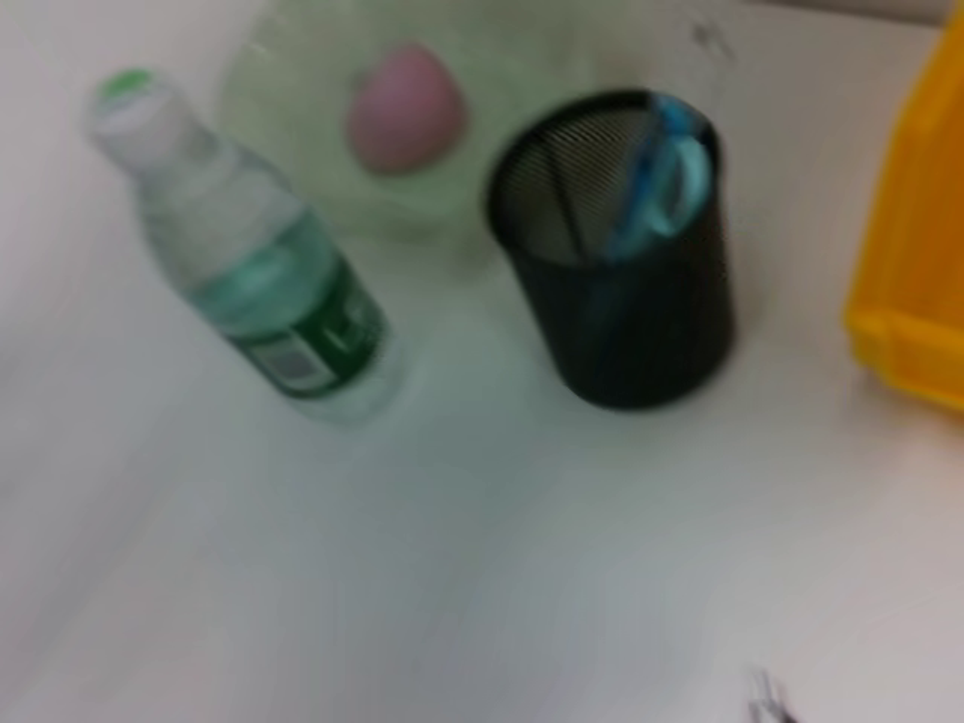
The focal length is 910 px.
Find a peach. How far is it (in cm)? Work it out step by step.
Pixel: (404, 106)
Opposite edges: (357, 157), (450, 75)
Span in the image = √((450 - 357)² + (157 - 75)²) = 124 px
True span ≈ 6.5 cm
Depth = focal length × true span / span in the image = 910 × 6.5 / 124 = 47.7 cm
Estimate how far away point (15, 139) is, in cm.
61.9
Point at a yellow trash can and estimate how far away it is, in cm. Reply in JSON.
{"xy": [912, 288], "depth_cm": 33.3}
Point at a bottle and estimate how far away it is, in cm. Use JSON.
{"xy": [258, 256], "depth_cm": 33.0}
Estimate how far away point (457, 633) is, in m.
0.349
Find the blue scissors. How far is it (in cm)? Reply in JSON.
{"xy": [663, 172], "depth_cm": 32.1}
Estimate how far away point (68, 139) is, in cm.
60.1
